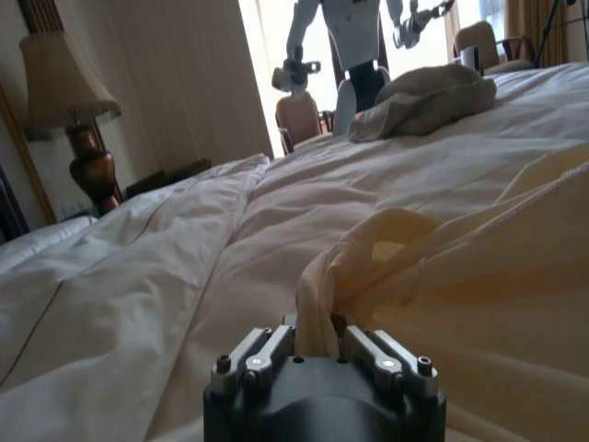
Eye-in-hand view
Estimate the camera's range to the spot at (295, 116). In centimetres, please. I'd estimate 339.0 centimetres.
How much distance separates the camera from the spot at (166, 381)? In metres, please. Around 0.278 metres.
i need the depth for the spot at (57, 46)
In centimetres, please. That's 147.3 centimetres.
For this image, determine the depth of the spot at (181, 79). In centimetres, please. 290.2 centimetres.
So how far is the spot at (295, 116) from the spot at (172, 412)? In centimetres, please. ~330.2 centimetres
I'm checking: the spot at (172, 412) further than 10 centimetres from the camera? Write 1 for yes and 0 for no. 1
